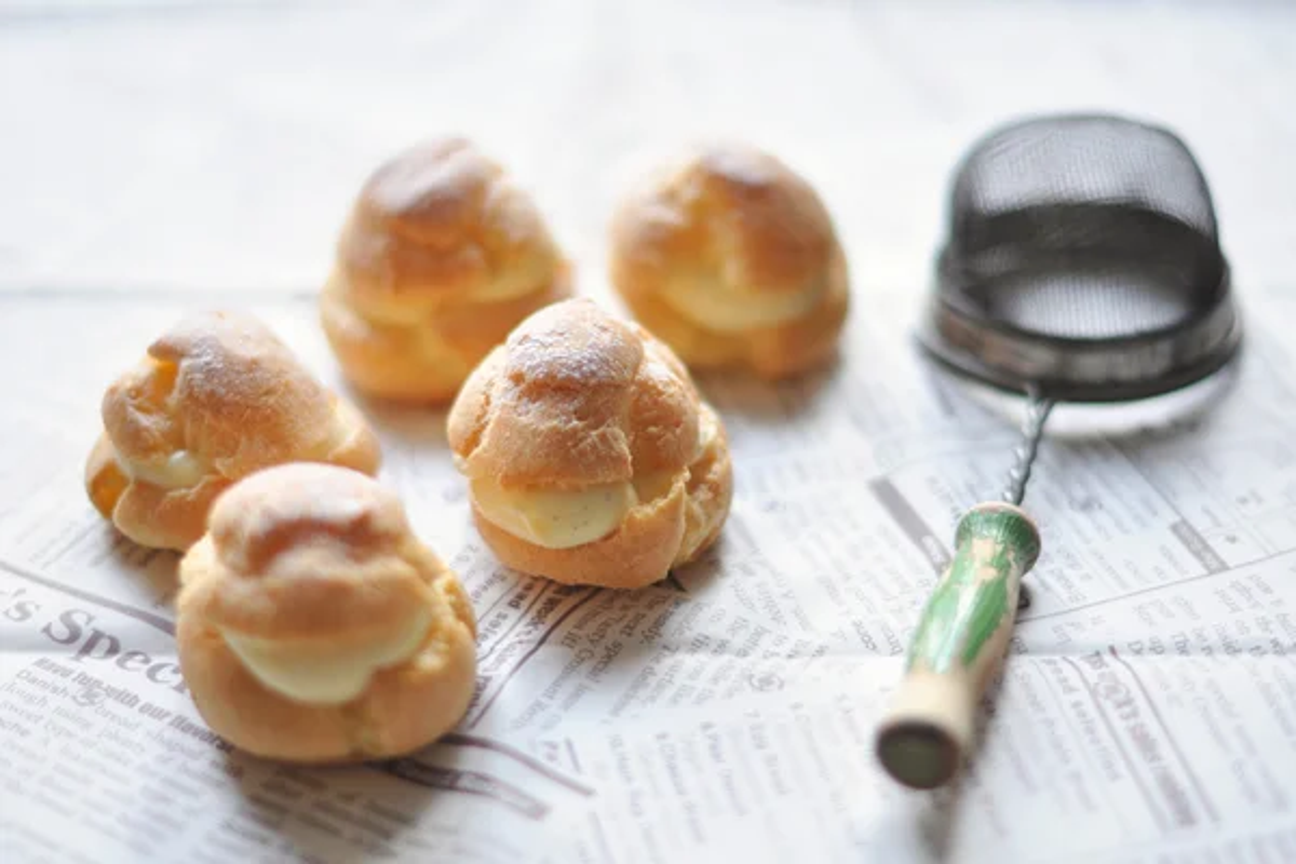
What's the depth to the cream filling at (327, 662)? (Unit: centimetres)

About 41.6 cm

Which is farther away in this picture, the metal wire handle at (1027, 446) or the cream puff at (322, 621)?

The metal wire handle

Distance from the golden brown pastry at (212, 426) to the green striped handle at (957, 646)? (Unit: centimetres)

About 17.5 cm

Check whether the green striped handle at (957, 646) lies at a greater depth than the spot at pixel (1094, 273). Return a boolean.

False

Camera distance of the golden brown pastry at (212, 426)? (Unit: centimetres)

About 47.1 cm

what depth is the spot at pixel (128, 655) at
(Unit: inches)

About 18.3 in

